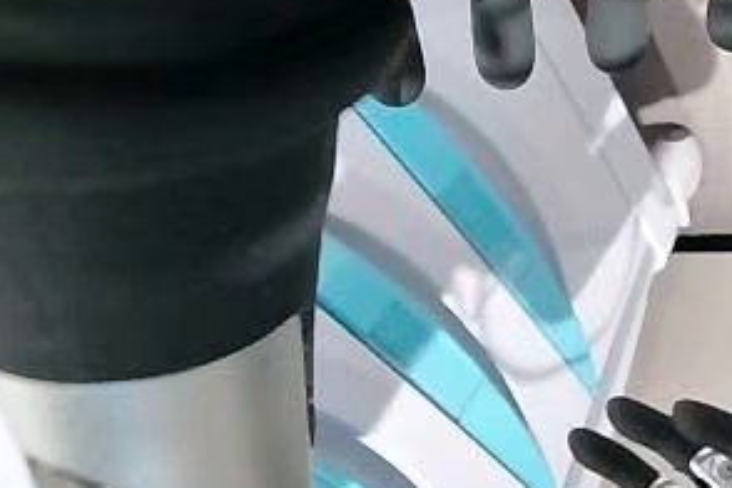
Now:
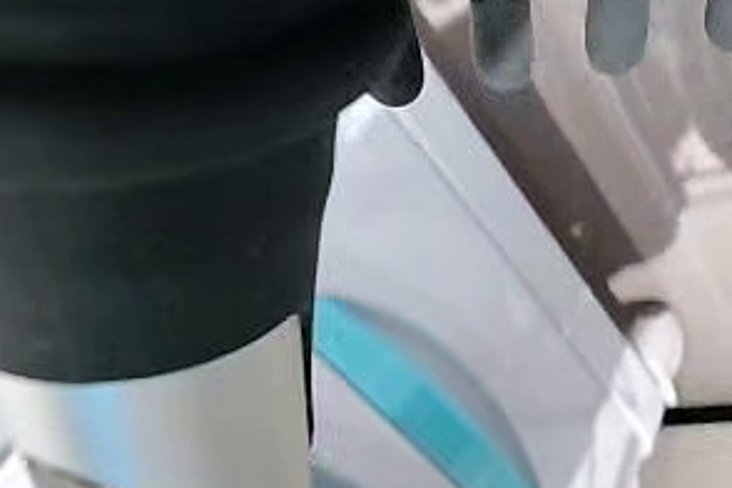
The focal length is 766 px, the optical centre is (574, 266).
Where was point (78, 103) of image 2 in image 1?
on the gripper
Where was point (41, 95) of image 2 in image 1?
on the gripper
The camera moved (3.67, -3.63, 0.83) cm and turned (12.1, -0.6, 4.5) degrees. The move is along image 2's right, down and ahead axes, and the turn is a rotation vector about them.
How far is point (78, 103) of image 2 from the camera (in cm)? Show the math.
Same point in image 1: it moves with the camera, so can't triangulate
Depth by eye ~ 4.7 cm
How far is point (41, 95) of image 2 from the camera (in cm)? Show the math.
Same point in image 1: it moves with the camera, so can't triangulate
Depth by eye ~ 4.7 cm
